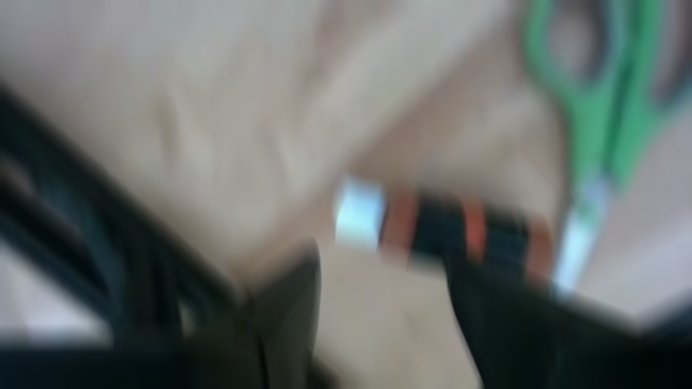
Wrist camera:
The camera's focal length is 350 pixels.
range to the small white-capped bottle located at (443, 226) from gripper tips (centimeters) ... 7
